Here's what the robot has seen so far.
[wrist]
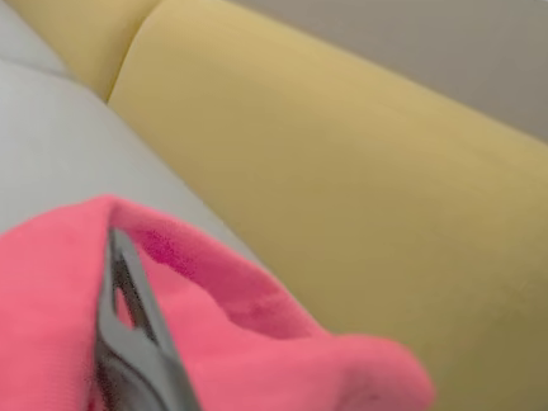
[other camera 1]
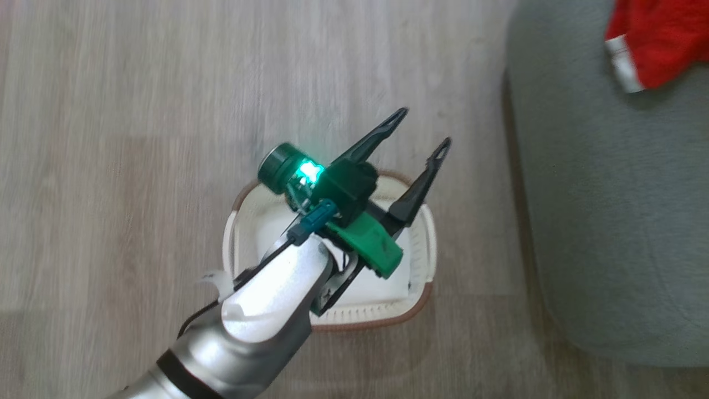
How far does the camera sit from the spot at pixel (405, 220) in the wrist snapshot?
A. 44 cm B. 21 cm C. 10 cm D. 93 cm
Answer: D
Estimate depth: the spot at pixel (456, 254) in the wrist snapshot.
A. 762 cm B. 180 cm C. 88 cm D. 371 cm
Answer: C
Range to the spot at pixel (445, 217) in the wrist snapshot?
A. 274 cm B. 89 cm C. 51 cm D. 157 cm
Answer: B
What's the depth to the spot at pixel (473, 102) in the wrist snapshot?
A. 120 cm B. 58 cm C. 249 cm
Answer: A
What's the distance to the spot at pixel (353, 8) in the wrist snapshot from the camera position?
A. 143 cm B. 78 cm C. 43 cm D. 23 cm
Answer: A
